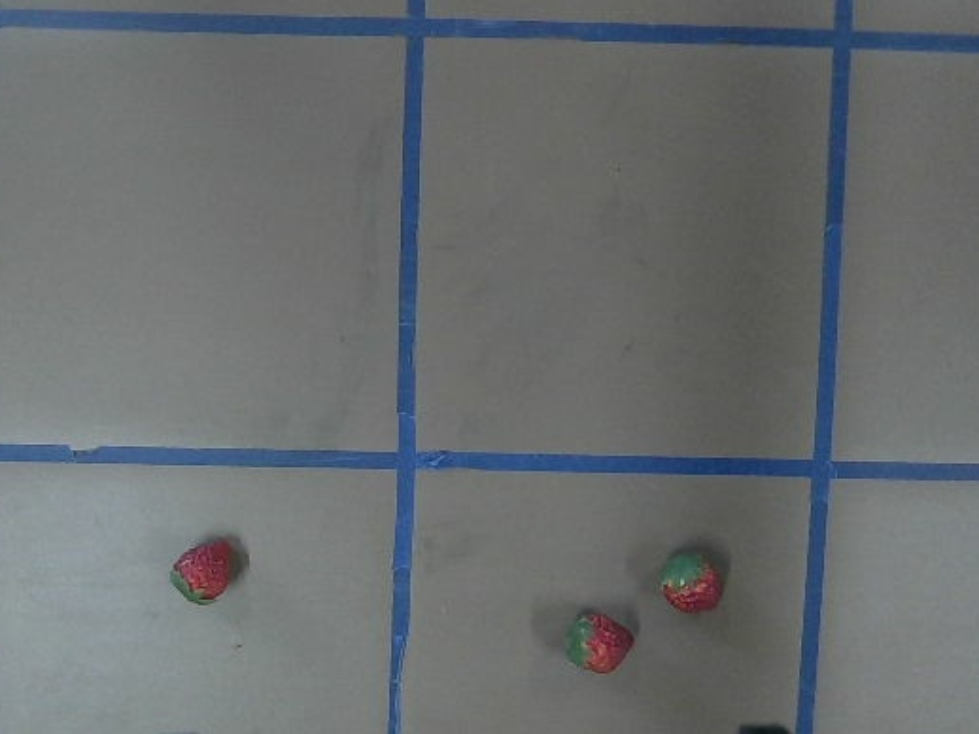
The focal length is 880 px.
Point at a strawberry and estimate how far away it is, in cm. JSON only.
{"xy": [203, 570], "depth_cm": 47.1}
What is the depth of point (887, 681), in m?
0.506
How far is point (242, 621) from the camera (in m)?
0.500
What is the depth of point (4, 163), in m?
0.479
